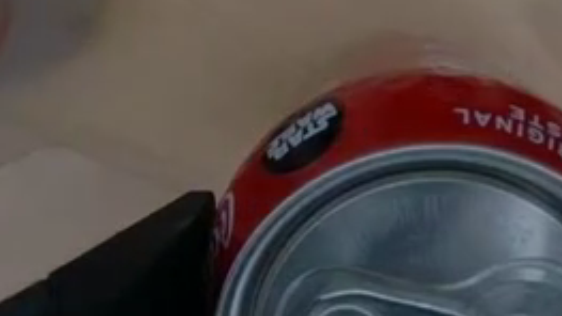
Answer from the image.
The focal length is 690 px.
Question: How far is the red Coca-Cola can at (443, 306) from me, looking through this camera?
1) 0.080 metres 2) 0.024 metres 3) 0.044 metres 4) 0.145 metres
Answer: 1)

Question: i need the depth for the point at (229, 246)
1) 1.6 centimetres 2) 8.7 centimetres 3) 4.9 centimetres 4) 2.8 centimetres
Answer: 2)

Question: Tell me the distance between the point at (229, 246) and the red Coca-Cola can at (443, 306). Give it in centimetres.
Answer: 2.7 centimetres

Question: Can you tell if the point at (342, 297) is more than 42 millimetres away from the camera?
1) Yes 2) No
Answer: 1)

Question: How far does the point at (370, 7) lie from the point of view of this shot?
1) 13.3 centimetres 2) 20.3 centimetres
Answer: 2)

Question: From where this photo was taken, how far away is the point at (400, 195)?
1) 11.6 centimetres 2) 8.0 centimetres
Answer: 2)

